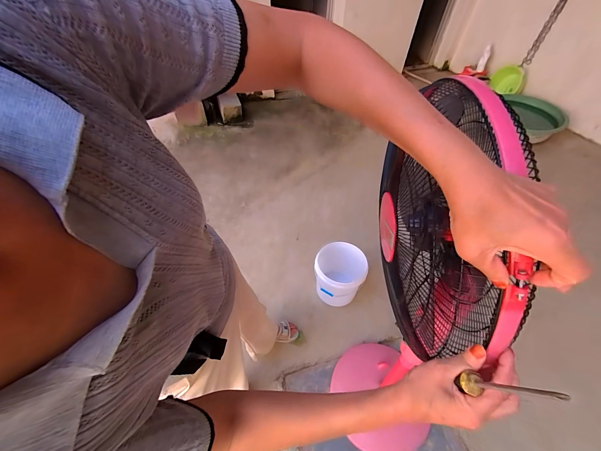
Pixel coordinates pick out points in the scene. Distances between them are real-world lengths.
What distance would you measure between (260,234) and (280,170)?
2.518ft

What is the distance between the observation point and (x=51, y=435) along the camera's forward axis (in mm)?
163

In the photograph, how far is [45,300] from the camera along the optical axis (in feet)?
0.514

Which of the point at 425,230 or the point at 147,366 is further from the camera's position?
the point at 425,230

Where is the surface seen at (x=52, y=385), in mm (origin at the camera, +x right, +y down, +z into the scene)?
(-142, 92, 155)

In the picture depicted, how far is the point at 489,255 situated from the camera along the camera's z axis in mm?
246

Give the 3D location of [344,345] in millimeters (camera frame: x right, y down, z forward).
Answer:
(218, 591, 1330)

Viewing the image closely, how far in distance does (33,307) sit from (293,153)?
2437mm

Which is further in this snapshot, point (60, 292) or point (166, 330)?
point (166, 330)

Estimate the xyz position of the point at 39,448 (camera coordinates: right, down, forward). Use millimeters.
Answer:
(-153, 131, 159)

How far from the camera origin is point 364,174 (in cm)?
214.3

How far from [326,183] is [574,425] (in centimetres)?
182.3

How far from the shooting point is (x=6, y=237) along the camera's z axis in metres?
0.140

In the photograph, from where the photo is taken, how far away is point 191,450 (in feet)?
0.895

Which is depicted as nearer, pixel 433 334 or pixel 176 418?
pixel 176 418

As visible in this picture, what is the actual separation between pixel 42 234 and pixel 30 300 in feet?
0.123

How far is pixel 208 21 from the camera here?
21.6cm

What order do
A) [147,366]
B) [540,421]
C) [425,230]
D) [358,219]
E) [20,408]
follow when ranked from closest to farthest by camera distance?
[20,408] < [147,366] < [425,230] < [540,421] < [358,219]

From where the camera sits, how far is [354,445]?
3.414ft

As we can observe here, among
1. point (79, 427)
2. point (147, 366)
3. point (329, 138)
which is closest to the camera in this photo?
point (79, 427)

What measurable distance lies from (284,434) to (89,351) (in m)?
0.271

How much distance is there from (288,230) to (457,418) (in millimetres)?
1572

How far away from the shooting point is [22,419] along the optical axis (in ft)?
0.488
